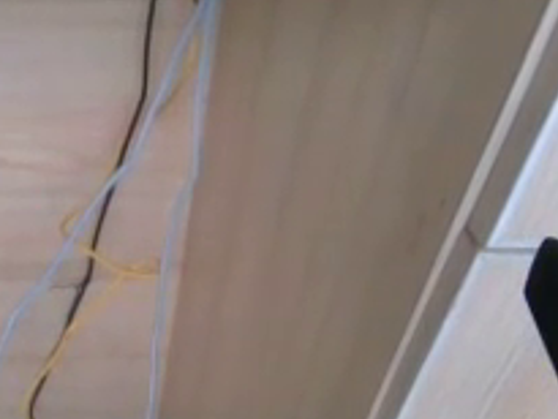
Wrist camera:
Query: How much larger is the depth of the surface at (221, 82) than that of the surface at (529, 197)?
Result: 41 cm.
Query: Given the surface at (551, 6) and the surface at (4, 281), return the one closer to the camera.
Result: The surface at (551, 6).
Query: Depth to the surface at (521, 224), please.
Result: 41 cm.
